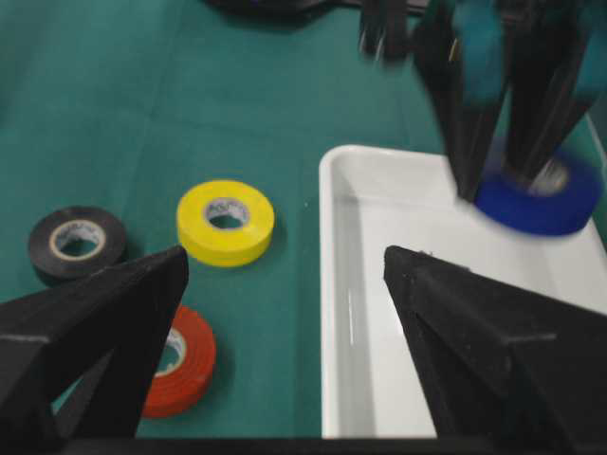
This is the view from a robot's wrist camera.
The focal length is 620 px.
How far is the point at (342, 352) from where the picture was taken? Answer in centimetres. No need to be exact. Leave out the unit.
41

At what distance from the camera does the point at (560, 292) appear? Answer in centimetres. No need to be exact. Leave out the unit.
48

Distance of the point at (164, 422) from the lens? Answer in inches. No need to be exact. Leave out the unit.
14

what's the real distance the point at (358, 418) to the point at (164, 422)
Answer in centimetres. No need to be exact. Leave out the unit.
12

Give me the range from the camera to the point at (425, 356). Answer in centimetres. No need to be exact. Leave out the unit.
13

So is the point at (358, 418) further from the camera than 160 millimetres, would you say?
yes

